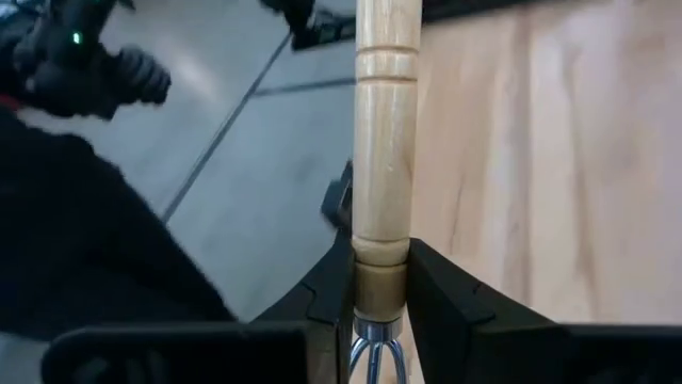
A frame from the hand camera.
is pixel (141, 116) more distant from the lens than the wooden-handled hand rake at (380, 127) Yes
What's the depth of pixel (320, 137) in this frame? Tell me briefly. 194.6 cm.
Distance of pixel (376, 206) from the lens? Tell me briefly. Looks like 9.6 cm.
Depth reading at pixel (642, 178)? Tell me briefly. The depth is 32.2 cm.
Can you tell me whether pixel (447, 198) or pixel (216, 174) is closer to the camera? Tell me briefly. Pixel (447, 198) is the nearer one.
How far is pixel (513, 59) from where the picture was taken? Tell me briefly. I'd estimate 48.5 cm.
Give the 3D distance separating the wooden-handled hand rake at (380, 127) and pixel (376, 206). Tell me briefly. Roughly 2.2 cm.
